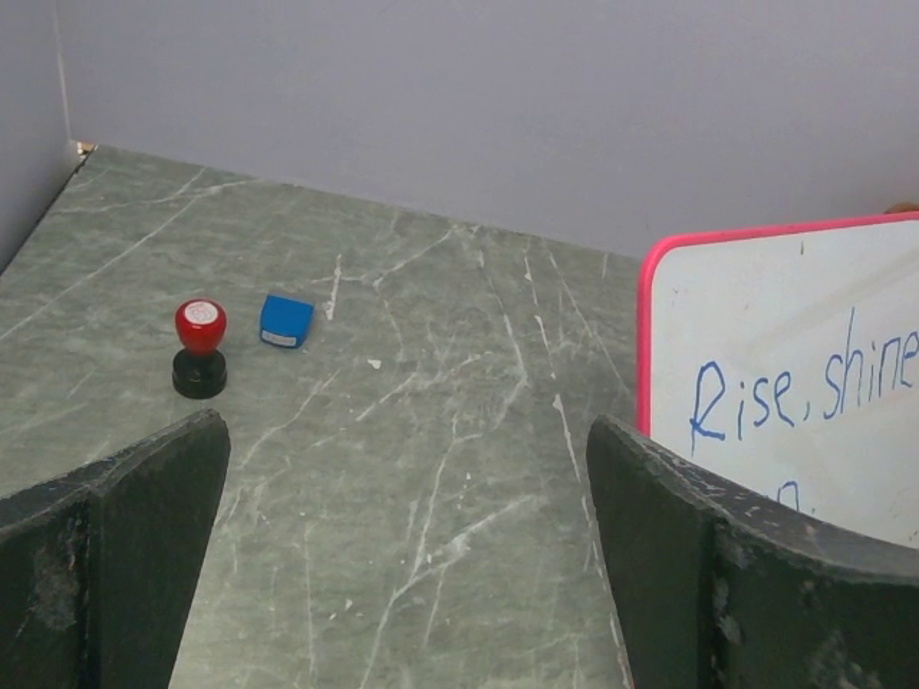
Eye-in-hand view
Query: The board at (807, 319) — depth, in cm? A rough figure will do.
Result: Depth: 39 cm.
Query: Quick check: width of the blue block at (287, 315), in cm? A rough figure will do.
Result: My estimate is 4 cm.
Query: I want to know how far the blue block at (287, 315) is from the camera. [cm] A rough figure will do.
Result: 55 cm from the camera.
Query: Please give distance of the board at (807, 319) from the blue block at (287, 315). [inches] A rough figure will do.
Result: Estimated: 16 in.
